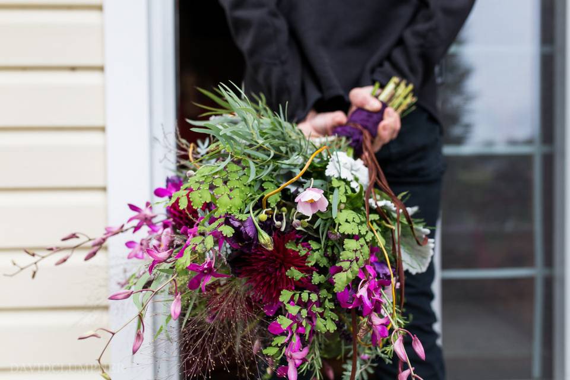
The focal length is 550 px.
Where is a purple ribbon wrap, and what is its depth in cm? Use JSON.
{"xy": [363, 122], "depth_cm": 105.9}
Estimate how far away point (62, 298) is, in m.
1.201
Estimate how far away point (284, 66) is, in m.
1.105
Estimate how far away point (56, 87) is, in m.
1.194
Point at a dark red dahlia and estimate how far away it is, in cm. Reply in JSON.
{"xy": [273, 269], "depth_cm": 83.8}
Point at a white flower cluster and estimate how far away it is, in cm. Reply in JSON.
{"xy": [348, 169], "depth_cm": 91.2}
